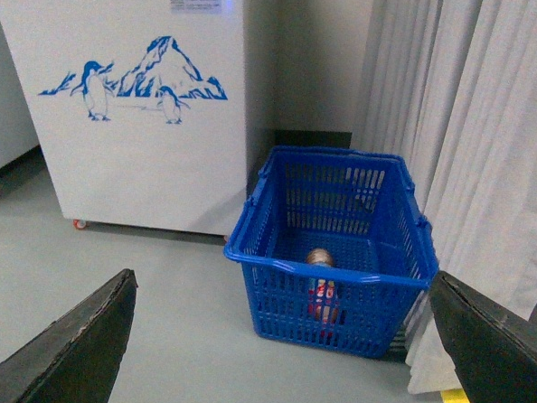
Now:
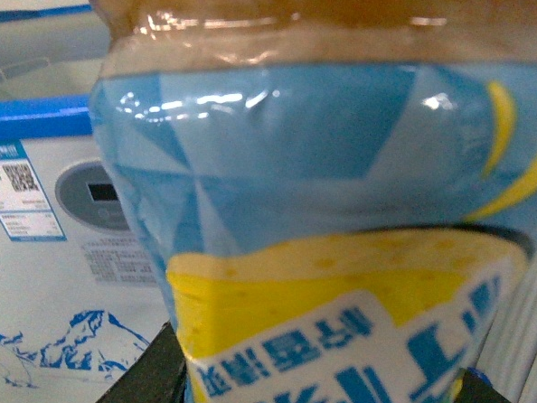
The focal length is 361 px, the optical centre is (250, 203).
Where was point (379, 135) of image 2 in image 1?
out of view
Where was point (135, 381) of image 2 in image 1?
on the gripper
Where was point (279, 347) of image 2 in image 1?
out of view
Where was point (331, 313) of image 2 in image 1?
out of view
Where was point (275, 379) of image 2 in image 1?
out of view
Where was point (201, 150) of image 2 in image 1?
out of view
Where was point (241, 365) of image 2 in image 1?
out of view
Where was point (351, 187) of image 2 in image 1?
out of view
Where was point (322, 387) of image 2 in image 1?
out of view
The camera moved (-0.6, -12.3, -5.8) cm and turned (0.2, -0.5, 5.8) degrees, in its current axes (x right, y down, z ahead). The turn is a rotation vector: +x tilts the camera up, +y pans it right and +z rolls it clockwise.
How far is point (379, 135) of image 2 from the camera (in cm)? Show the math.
In image 1: out of view, so can't triangulate
Depth ≈ 10.7 cm
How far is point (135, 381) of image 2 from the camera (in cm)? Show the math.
In image 1: it moves with the camera, so can't triangulate
Depth ≈ 6.3 cm
